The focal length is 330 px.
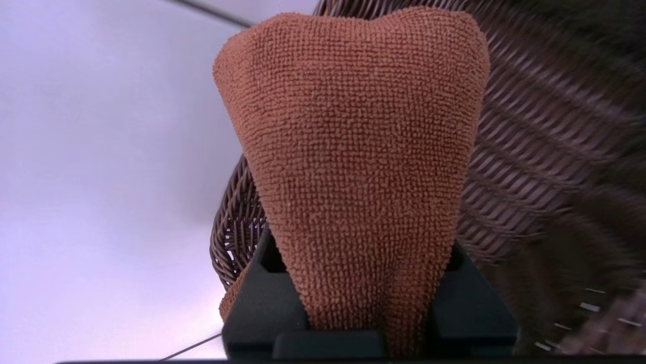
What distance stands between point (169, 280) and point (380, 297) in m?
0.318

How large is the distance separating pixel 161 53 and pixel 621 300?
25.4 cm

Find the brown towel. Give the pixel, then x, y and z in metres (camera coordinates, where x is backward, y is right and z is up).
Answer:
(354,151), at (-0.064, 0.006, 0.006)

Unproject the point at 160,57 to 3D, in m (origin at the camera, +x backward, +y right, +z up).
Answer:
(-0.199, -0.100, 0.078)

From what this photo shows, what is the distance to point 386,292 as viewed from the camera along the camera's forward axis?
6.9 centimetres

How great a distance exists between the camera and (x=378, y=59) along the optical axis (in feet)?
0.206

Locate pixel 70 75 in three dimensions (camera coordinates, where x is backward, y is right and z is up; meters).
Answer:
(-0.184, -0.144, 0.062)

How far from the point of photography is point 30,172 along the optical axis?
20.7cm

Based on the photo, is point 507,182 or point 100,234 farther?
point 100,234

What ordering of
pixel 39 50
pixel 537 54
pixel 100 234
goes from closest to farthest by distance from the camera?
pixel 39 50 → pixel 537 54 → pixel 100 234

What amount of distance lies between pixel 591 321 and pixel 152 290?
348 millimetres

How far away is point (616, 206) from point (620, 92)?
64mm

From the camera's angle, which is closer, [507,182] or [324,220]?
[324,220]

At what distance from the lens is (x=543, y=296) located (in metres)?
0.154

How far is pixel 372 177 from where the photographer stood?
0.064 m

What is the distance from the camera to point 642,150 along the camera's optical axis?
0.540ft

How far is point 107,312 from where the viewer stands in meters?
0.319

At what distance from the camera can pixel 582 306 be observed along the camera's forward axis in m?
0.131
